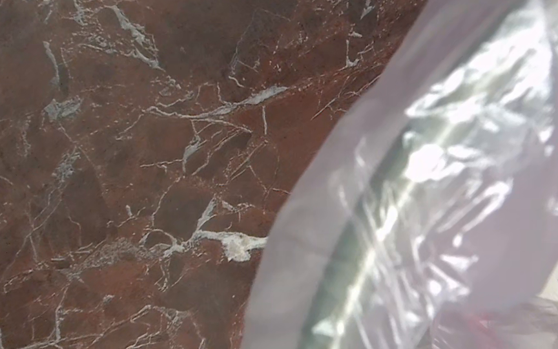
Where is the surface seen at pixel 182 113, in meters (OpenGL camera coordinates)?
(-0.078, 0.047, -0.354)

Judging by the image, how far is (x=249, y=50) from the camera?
0.35 meters

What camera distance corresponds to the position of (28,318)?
0.36 metres

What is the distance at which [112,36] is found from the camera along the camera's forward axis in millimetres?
364

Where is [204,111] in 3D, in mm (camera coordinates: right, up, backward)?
(-60, 48, -352)

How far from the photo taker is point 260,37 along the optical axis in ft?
1.15

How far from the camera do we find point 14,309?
0.36 metres

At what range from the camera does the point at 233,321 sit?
33.8 cm

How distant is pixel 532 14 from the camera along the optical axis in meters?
0.06

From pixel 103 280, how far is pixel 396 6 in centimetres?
31.1

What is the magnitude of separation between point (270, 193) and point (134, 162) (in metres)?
0.11

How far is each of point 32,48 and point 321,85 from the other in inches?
9.75

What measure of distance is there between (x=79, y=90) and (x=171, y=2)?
0.10 m

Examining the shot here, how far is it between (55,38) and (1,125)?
82mm

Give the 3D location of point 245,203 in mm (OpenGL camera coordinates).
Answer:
(-26, -21, -343)

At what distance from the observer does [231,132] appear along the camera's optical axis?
1.143ft

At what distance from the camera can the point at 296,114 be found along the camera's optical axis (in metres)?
0.34

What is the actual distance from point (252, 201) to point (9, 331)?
219 millimetres
